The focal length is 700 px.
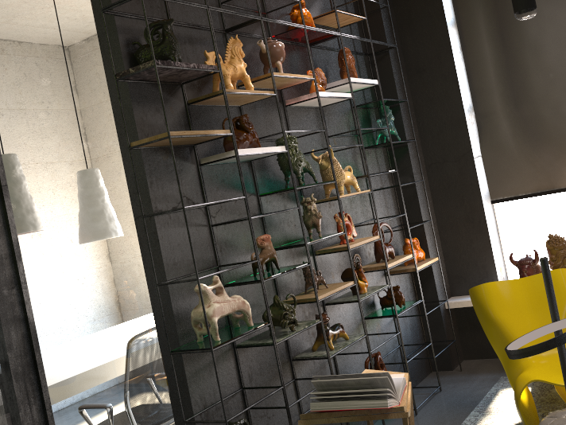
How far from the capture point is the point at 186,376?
3504 millimetres

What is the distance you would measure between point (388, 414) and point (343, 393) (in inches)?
9.4

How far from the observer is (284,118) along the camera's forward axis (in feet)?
15.2

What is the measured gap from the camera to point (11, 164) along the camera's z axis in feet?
9.66

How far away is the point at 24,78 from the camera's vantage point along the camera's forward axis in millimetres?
3061

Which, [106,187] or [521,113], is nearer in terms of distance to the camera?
[106,187]

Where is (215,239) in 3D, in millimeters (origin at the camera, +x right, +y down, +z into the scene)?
(-366, 145, 3857)

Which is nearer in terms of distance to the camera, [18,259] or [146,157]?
[18,259]

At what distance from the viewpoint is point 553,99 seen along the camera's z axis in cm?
543

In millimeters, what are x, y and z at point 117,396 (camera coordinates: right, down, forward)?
(-745, 828, 3212)

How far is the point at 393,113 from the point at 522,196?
1.25 meters

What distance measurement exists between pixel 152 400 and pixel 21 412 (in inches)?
28.2

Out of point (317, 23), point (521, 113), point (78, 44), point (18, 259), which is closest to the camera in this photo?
point (18, 259)

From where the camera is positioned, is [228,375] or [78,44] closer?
[78,44]

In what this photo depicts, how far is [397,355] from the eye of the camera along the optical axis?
546 centimetres

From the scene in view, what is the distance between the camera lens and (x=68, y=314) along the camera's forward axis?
3.06 meters

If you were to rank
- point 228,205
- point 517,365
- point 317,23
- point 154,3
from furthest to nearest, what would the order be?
1. point 317,23
2. point 517,365
3. point 228,205
4. point 154,3

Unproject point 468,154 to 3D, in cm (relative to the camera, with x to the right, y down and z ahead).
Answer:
(156, -49, 587)

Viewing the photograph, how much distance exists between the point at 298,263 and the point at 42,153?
1.92m

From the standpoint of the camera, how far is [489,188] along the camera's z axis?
581cm

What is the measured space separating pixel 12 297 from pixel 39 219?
1.16 feet

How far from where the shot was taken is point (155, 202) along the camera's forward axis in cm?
351

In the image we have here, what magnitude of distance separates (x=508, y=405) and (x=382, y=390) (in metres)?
1.80
